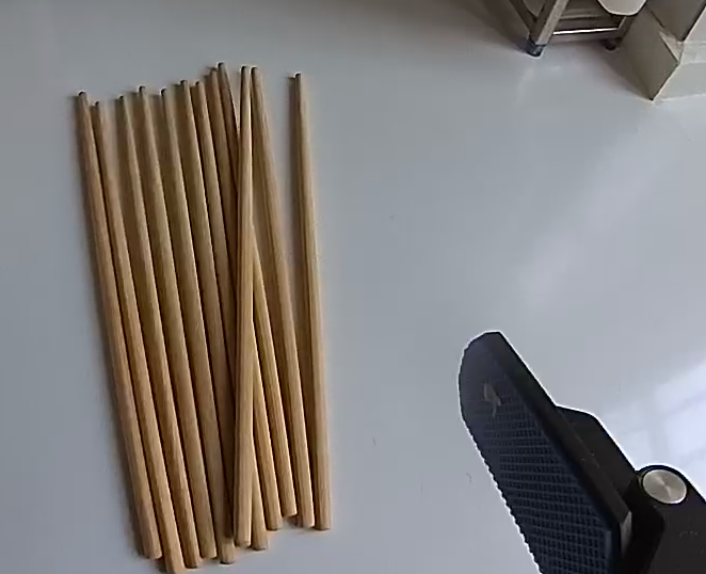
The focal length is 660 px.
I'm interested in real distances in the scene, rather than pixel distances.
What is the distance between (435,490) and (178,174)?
7.57 inches

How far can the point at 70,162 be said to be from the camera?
11.94 inches

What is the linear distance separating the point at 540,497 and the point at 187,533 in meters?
0.189

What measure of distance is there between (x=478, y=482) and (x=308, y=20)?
27.7cm

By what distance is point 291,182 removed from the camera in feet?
1.070

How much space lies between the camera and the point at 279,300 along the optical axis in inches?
11.57

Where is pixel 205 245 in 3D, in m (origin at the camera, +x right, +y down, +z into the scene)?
(-0.068, -0.019, 0.296)

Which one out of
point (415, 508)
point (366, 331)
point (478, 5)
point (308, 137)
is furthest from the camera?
point (478, 5)

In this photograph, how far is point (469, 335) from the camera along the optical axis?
312mm

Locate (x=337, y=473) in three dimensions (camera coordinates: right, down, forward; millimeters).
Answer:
(-4, 79, 272)

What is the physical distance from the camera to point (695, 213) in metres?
0.376

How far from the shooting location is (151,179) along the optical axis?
0.305m

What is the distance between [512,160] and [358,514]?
208 millimetres

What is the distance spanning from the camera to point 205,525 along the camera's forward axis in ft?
0.813

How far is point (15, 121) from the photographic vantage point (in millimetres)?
305

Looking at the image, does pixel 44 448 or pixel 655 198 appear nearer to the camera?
pixel 44 448

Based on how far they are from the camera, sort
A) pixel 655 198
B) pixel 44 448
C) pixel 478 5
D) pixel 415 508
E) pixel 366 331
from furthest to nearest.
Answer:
pixel 478 5, pixel 655 198, pixel 366 331, pixel 415 508, pixel 44 448

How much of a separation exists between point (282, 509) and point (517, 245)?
177mm

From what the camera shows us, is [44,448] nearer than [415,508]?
Yes

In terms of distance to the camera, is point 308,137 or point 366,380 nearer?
point 366,380

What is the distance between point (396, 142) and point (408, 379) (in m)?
0.130

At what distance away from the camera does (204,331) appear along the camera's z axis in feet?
0.922

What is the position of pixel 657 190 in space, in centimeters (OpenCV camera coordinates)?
(19.3, -5.1, 37.6)
